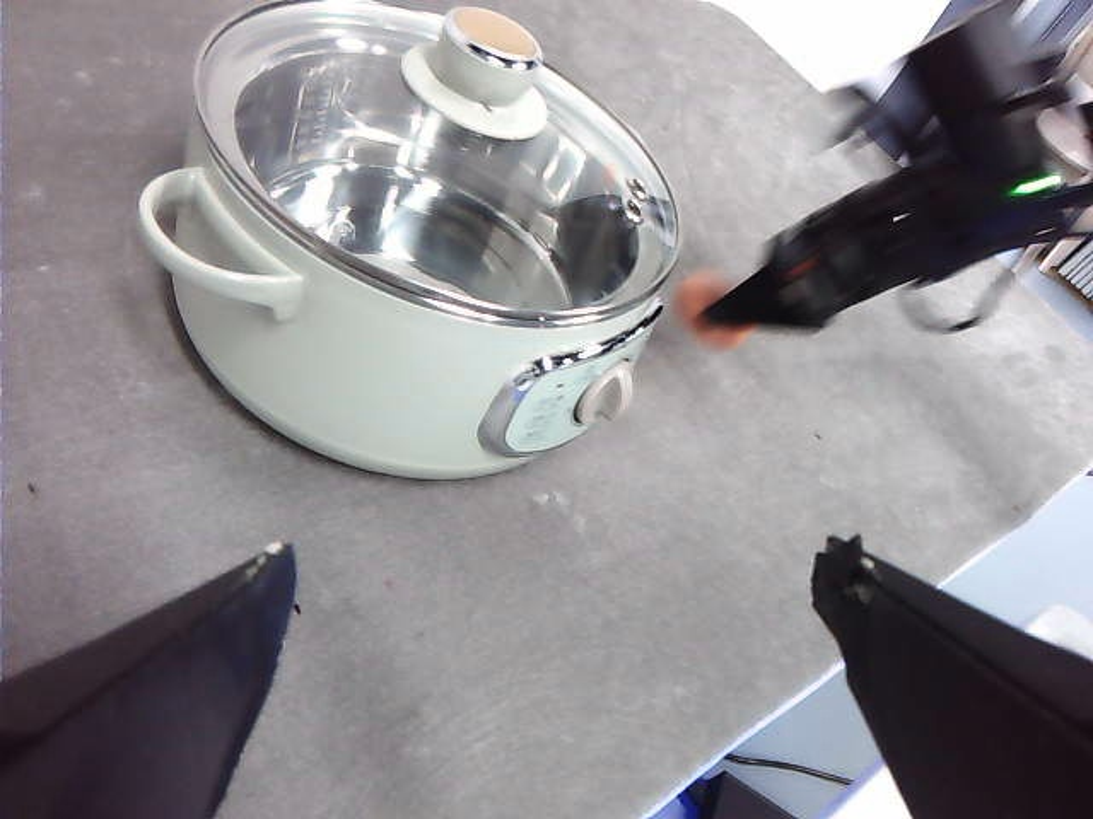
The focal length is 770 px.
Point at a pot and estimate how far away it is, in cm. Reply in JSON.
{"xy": [410, 290], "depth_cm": 30.2}
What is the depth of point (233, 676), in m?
0.109
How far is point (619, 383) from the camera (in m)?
0.380
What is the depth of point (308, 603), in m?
0.354
